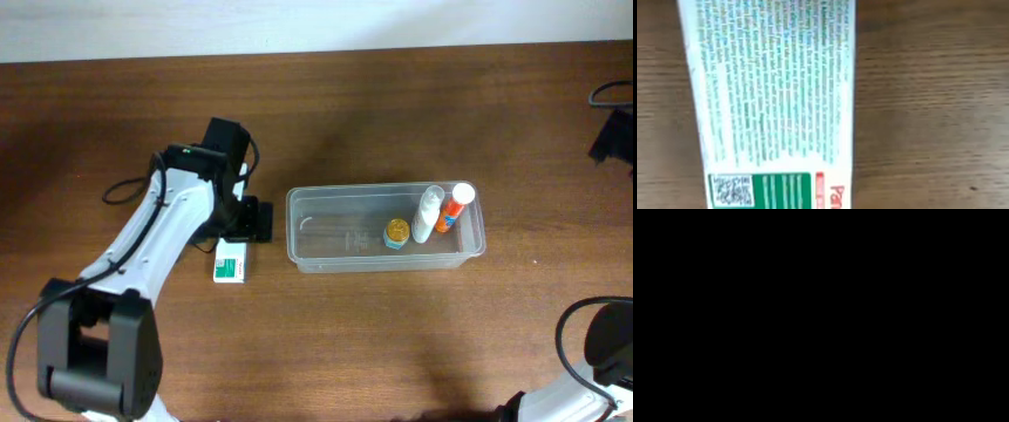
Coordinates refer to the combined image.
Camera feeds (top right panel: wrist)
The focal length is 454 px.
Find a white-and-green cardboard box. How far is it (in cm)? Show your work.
Pixel: (769, 71)
Edge pixels: (689, 73), (855, 72)
Size in pixels = √((855 - 689)² + (73 - 72)²) = 166 px
Actual size ≈ 5.0 cm
Distance = focal length × actual size / size in pixels = 454 × 5.0 / 166 = 13.7 cm
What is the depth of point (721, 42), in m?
0.132
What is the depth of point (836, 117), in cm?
14.2
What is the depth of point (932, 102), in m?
0.171
